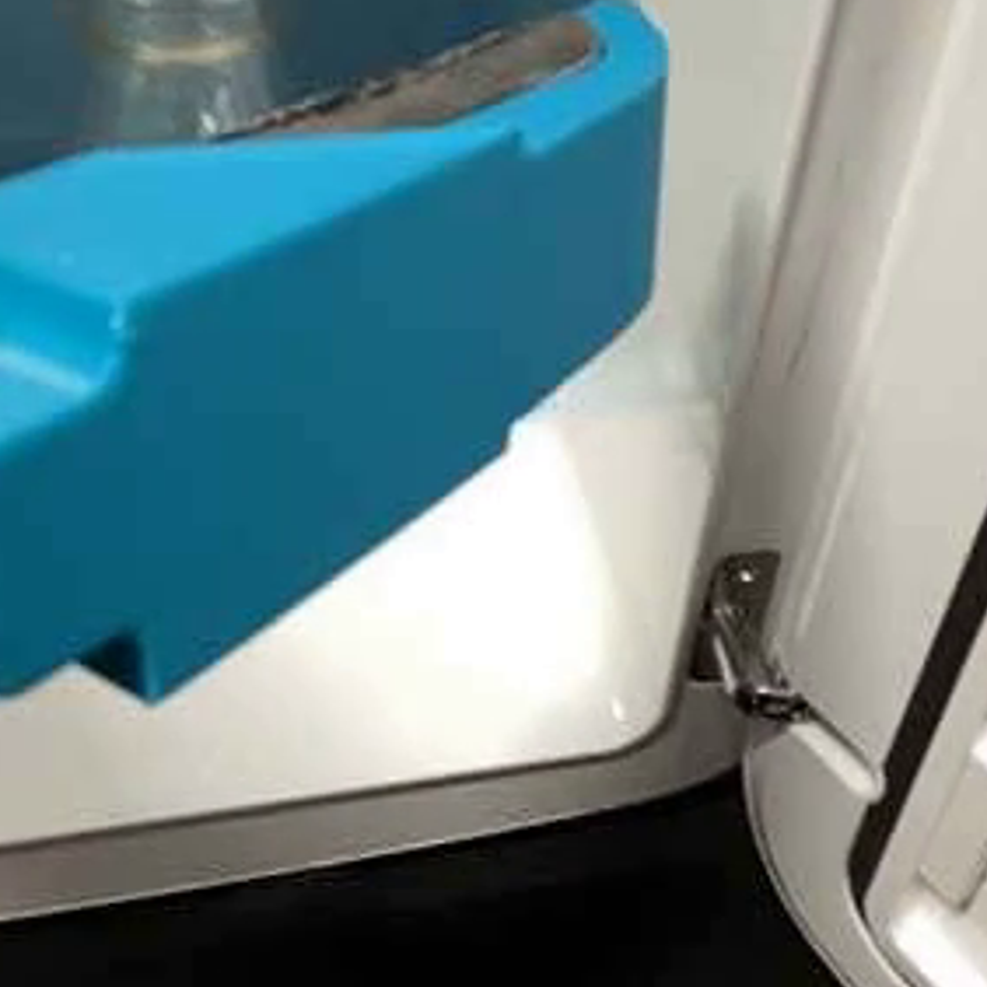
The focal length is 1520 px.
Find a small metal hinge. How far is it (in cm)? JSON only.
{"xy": [733, 642], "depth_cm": 27.9}
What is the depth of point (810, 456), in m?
0.25
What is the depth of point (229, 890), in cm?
29.4
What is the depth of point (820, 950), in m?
0.29
